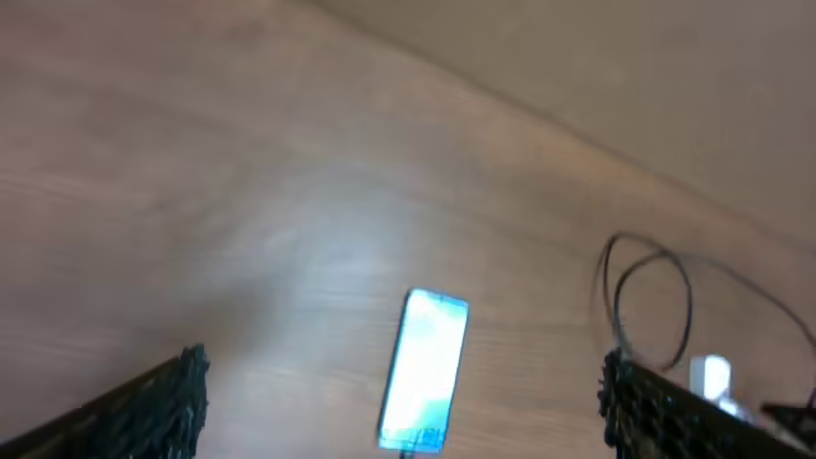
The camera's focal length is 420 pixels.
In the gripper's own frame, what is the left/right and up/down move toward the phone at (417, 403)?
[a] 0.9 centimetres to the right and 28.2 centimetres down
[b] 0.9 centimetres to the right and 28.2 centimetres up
a
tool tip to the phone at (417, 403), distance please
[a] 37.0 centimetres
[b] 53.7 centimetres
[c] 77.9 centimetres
a
